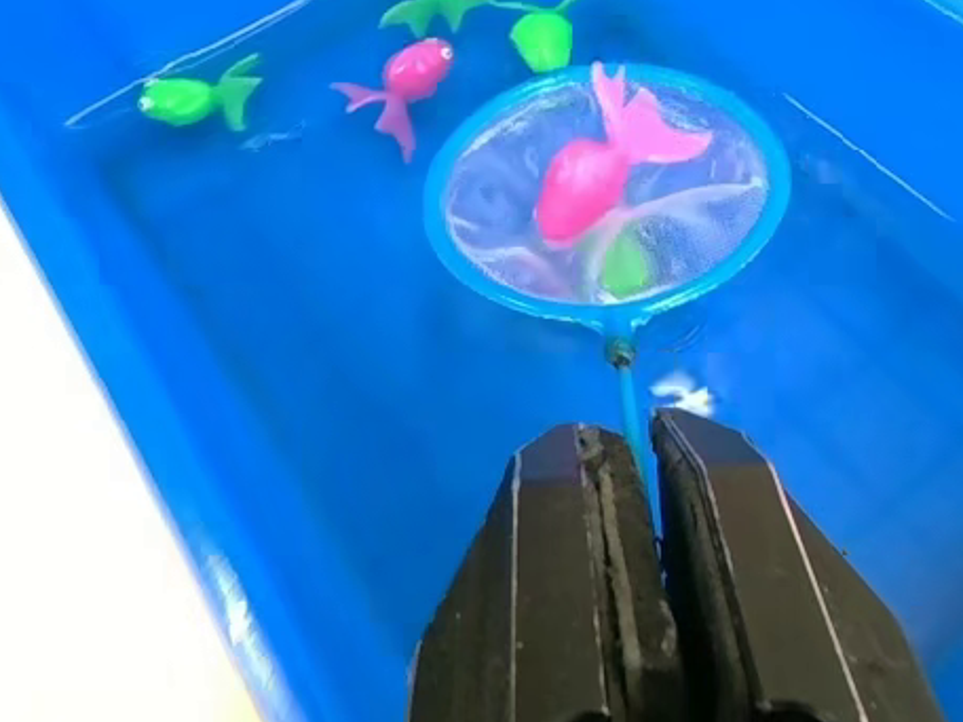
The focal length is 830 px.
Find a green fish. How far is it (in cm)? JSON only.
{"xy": [172, 100], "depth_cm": 25.5}
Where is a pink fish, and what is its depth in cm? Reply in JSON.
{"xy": [588, 174], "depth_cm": 18.4}
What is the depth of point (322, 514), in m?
0.197
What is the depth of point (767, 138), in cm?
17.3
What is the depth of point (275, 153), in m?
0.255
